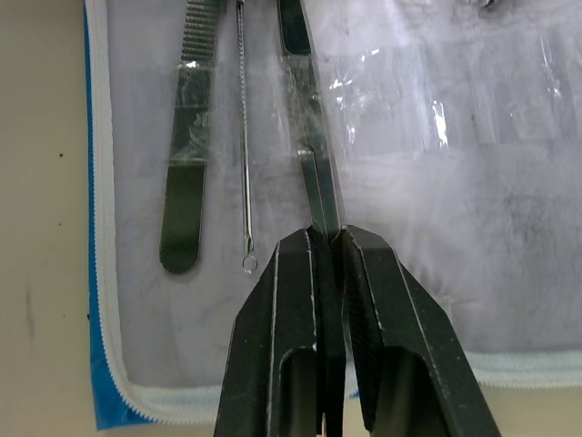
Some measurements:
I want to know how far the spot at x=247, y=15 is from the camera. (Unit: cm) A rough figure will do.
11 centimetres
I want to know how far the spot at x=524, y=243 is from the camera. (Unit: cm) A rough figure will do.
11 centimetres
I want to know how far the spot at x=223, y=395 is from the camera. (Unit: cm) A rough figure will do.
6 centimetres
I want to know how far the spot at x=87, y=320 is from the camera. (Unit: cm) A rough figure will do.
11 centimetres
